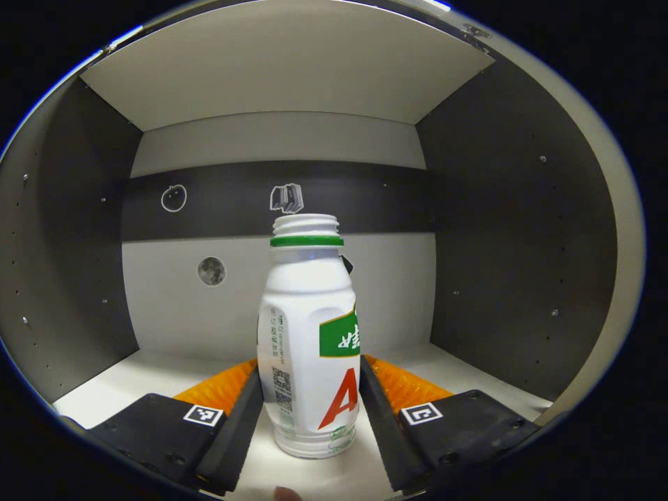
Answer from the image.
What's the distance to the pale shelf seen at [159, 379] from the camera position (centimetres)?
It's roughly 17.5 centimetres from the lens.
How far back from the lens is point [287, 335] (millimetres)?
Its depth is about 87 millimetres.
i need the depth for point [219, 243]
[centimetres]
I'd estimate 26.2 centimetres.
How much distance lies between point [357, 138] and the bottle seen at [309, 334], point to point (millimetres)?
Roughly 330 millimetres in a straight line.
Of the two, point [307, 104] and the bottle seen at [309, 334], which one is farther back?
Point [307, 104] is more distant.
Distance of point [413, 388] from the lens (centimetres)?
Somewhere near 8.8 centimetres.
